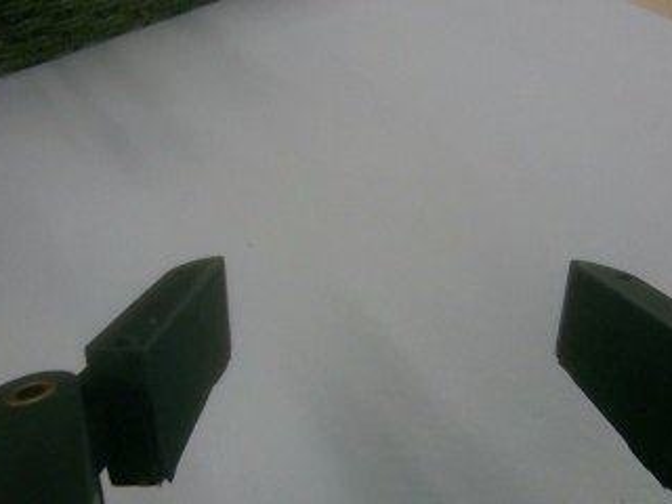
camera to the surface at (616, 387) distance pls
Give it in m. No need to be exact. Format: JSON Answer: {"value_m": 0.08}
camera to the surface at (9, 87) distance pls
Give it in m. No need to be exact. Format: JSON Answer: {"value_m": 0.32}
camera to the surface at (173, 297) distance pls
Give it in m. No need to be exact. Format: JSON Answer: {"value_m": 0.08}
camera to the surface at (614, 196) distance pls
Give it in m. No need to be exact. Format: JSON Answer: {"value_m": 0.24}
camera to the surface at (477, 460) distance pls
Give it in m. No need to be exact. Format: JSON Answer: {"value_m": 0.16}
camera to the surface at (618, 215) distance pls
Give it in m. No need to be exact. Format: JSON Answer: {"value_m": 0.23}
